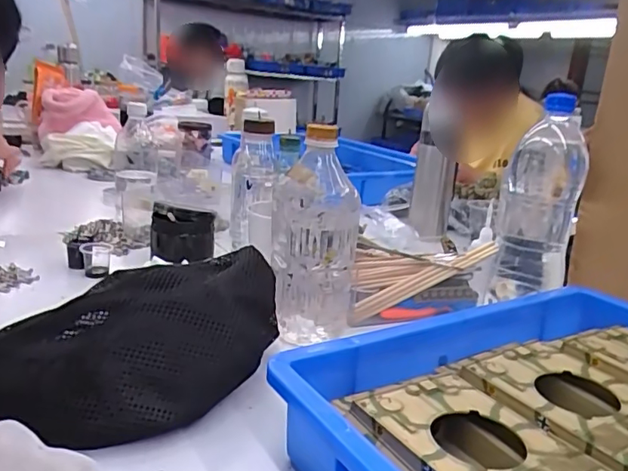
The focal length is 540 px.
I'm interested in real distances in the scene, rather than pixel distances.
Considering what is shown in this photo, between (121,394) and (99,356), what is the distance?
0.033 meters

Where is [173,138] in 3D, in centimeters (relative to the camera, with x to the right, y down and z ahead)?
(-34.3, -23.8, 132.3)

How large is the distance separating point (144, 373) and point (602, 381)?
13.17 inches

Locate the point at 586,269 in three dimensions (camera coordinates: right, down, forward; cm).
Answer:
(31.9, 4.0, 63.3)

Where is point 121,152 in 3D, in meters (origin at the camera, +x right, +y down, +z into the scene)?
(-0.390, -0.168, 1.095)

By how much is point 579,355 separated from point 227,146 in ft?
3.474

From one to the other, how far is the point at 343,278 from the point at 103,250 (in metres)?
0.328

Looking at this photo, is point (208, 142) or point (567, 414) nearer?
point (567, 414)

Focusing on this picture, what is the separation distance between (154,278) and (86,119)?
1055mm

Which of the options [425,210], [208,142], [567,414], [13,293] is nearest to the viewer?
[567,414]

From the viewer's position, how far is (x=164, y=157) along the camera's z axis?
115.4 cm

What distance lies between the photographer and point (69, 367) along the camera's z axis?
36.8 cm

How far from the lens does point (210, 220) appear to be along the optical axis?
704 millimetres

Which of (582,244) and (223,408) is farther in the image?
(582,244)

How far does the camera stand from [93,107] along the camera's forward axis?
132.3 centimetres

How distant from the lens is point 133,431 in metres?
0.367

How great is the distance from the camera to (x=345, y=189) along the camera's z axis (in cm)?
51.3

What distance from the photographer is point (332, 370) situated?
1.258ft

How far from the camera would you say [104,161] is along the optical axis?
115.1cm

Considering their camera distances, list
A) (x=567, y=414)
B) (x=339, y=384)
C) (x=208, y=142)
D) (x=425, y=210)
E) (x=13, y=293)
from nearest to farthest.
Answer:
(x=567, y=414)
(x=339, y=384)
(x=13, y=293)
(x=425, y=210)
(x=208, y=142)

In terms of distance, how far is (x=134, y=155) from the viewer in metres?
1.062

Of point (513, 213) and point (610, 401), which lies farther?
point (513, 213)

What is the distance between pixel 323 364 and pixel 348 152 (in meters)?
1.161
